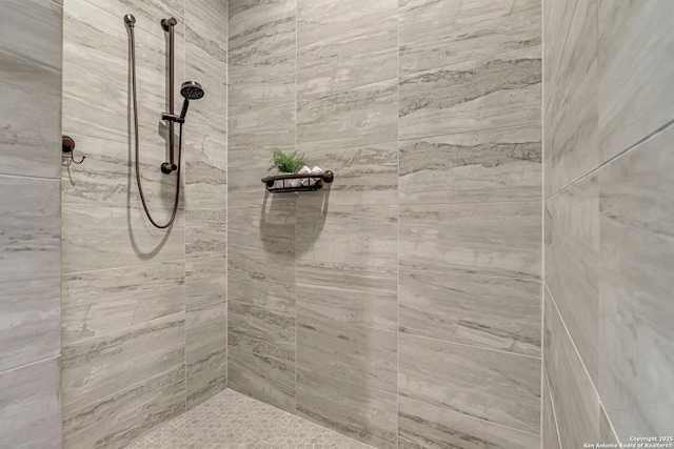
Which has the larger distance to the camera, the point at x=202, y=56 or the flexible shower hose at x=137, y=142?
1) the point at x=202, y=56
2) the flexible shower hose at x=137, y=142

1) the point at x=202, y=56

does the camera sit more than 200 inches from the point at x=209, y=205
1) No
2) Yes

1) No

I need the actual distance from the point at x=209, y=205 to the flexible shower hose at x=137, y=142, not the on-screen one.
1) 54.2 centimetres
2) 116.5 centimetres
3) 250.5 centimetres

1) 54.2 centimetres

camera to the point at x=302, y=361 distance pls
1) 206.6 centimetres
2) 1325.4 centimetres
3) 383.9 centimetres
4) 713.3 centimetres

1) 206.6 centimetres

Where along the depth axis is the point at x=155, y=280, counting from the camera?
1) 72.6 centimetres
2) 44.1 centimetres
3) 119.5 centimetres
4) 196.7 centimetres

4) 196.7 centimetres

